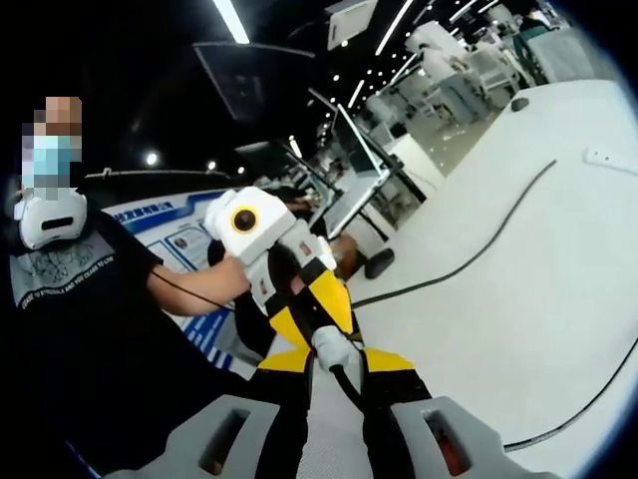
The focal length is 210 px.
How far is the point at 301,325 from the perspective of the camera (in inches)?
6.04

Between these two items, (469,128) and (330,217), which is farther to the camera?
(469,128)

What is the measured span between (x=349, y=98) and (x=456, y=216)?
5.014 meters

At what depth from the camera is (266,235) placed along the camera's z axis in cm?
19.2

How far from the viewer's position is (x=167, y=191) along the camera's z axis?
2.046m

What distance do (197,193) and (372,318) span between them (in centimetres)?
309.8

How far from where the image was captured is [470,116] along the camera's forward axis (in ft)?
7.323

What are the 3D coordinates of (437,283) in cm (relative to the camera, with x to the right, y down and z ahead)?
(19.8, 6.5, 34.5)

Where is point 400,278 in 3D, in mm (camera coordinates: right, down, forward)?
(159, 69, 447)

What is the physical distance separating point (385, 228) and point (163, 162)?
9.935ft

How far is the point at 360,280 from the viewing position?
0.586 metres

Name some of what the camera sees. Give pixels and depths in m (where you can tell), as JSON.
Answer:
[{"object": "thin black cable", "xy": [347, 385]}, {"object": "gland", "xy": [331, 344], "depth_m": 0.110}]

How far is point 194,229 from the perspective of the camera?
2.070 m

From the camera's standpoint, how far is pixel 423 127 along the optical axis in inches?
150.78

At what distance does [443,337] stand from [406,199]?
7.386ft

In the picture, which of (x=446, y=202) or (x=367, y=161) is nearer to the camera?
(x=446, y=202)

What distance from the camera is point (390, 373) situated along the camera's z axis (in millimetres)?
75

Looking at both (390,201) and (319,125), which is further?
(319,125)
